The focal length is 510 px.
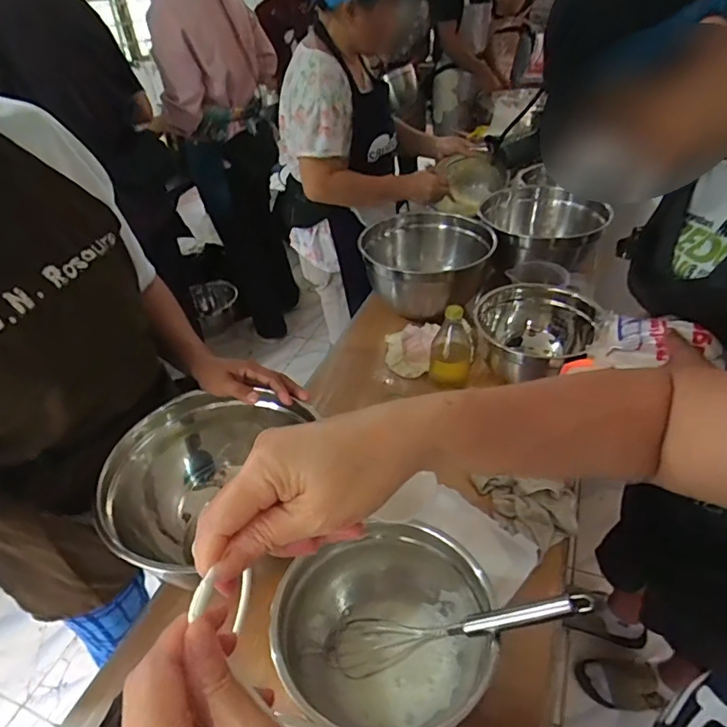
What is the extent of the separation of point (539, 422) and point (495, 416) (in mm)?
28

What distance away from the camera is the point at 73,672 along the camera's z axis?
49.09 inches

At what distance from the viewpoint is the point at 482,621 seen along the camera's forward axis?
0.47 metres

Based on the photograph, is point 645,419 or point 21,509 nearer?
point 645,419

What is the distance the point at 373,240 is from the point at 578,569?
38.86 inches

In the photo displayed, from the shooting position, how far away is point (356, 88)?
3.948 feet

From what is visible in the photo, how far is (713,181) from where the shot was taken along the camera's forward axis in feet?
1.88

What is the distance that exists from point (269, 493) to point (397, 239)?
2.946 feet

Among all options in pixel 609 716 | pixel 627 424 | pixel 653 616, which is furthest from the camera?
pixel 609 716

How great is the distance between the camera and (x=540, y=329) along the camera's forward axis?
2.921 ft

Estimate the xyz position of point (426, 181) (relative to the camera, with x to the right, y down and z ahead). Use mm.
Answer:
(143, -413, 1173)

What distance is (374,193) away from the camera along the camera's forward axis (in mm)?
1206

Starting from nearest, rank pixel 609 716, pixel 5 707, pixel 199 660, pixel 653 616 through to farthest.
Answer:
pixel 199 660 → pixel 653 616 → pixel 609 716 → pixel 5 707

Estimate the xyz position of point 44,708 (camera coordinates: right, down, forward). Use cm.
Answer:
(-75.5, 81.6, 119.3)

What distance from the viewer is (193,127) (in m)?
1.55

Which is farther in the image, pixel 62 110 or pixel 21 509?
pixel 62 110

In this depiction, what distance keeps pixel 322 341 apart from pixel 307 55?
4.333ft

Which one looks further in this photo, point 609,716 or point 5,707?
point 5,707

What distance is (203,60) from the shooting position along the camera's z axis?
4.948 ft

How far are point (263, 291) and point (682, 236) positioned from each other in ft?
6.04

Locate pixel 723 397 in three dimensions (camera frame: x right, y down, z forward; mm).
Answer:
(202, 19, 290)

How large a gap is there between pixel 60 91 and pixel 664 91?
1.32 metres

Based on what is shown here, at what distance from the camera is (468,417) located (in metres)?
0.28
